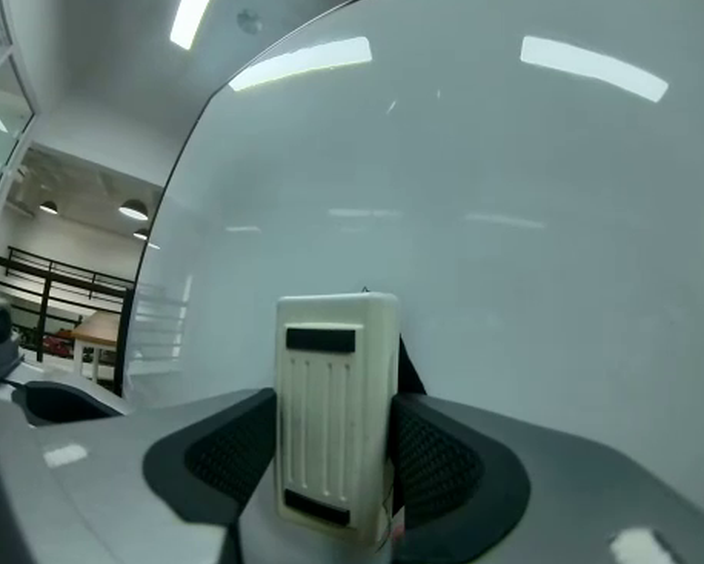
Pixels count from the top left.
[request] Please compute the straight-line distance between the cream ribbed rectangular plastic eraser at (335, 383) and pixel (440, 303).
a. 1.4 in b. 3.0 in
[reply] b
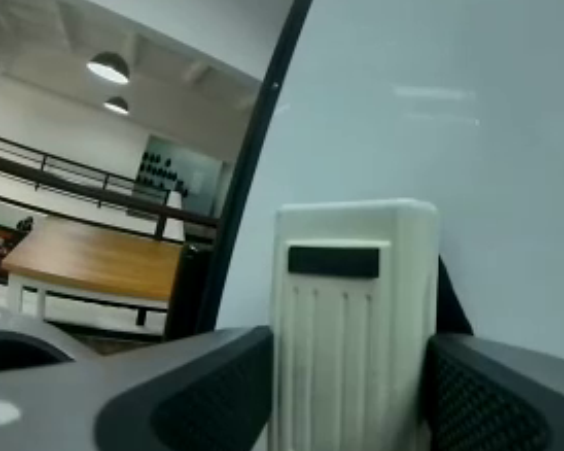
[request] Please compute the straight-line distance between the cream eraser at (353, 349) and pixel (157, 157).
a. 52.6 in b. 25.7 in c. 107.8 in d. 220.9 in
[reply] d
